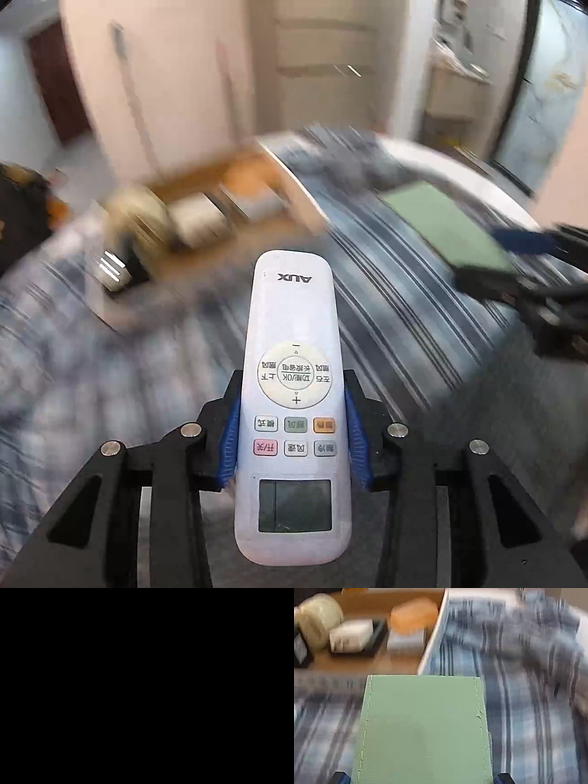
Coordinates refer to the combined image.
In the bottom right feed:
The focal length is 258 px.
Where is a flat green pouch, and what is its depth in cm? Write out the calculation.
Position in the image: (422, 755)
Opposite edges: (354, 760), (491, 760)
Span in the image = 491 - 354 = 137 px
Real span ≈ 6.8 cm
Depth = focal length × real span / span in the image = 258 × 6.8 / 137 = 12.8 cm
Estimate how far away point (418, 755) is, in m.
0.125
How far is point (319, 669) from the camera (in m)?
0.335
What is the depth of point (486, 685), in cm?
28.1
